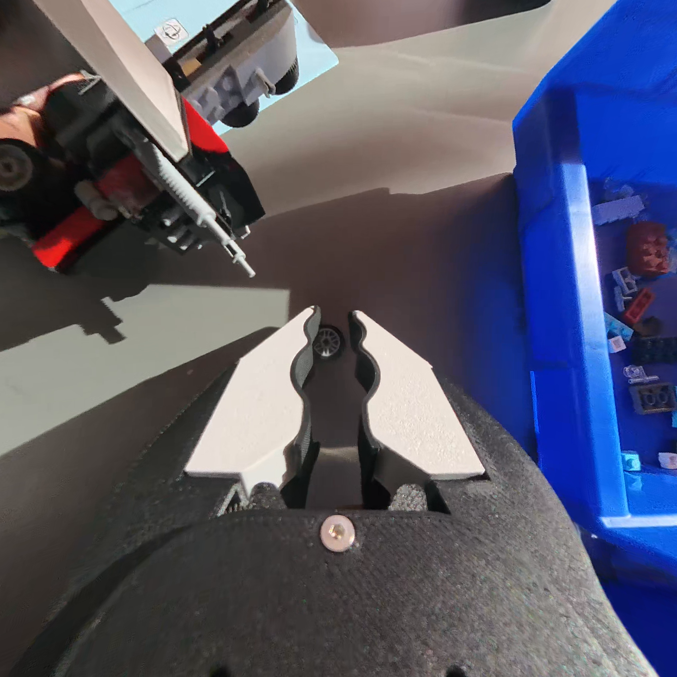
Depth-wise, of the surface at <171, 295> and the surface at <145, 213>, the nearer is the surface at <145, 213>.
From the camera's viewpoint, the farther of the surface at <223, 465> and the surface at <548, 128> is the surface at <548, 128>.
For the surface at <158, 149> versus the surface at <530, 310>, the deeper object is the surface at <530, 310>.
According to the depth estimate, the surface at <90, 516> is 139 mm from the camera.
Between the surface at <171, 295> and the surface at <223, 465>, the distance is 124 mm.
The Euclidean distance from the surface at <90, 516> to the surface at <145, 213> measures 147 mm.
